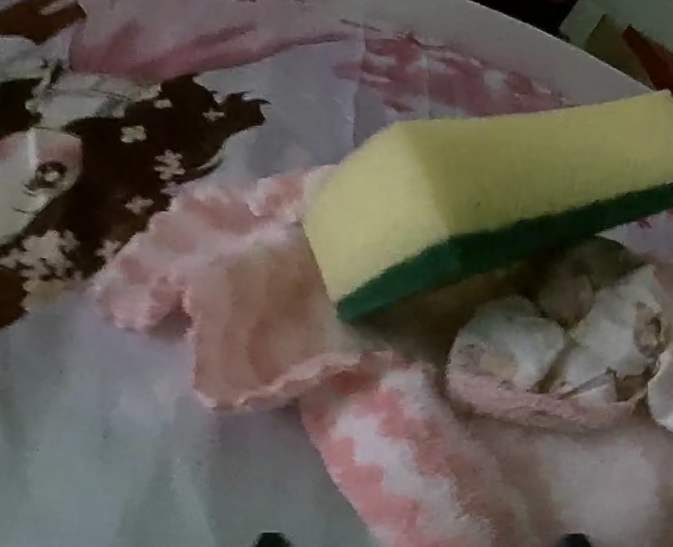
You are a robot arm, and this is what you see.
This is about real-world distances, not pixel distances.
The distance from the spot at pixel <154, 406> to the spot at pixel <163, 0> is 34 centimeters.
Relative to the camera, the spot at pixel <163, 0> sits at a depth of 36 centimeters.
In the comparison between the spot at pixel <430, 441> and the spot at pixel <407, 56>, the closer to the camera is the spot at pixel <430, 441>.
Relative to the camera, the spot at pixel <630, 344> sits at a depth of 11 centimeters.
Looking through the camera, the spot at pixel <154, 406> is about 15 centimeters away.
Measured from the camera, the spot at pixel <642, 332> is 11 centimeters away.
